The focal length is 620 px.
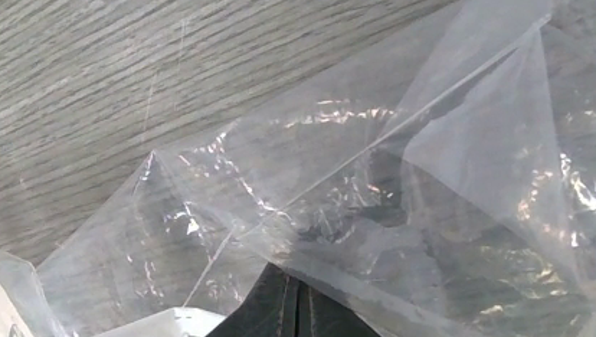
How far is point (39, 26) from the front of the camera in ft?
0.520

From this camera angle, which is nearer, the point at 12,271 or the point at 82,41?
the point at 82,41

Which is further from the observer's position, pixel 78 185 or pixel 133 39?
pixel 78 185

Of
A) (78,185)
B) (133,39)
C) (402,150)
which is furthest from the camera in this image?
(78,185)

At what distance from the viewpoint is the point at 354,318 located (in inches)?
4.07

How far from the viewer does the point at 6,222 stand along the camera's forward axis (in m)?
0.192

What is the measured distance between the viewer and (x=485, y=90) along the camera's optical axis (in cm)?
11.3

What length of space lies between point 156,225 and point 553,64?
0.104m

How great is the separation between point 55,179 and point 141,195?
30 millimetres

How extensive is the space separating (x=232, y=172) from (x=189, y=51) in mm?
29

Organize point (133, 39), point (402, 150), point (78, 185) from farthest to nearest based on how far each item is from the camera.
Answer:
point (78, 185)
point (133, 39)
point (402, 150)

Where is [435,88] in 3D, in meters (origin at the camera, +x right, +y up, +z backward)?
(0.026, 0.015, -0.118)

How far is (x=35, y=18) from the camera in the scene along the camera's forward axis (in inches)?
6.23

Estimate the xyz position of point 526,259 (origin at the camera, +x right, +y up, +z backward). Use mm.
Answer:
(44, -18, -119)

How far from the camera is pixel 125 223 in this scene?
0.553ft

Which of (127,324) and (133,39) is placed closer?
(133,39)

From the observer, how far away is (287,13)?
13.0 centimetres

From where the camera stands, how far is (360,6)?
123mm

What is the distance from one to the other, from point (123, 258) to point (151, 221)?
1.7 cm

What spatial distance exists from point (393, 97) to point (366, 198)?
22 mm

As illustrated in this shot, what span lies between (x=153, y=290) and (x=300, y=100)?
0.072 metres

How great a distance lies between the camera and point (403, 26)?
121 millimetres

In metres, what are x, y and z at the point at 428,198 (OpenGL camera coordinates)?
(0.026, -0.006, -0.124)
